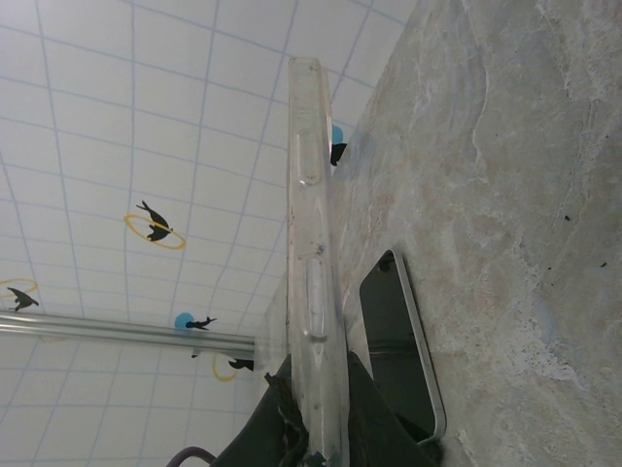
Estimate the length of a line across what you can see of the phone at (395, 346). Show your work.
Actual size: about 14.7 cm
Edges: (374, 266), (421, 443)
Size in pixels = sqrt((421 - 374)^2 + (443 - 266)^2) = 183 px
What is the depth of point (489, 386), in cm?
20.8
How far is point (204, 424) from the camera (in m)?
0.791
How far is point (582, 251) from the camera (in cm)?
17.2
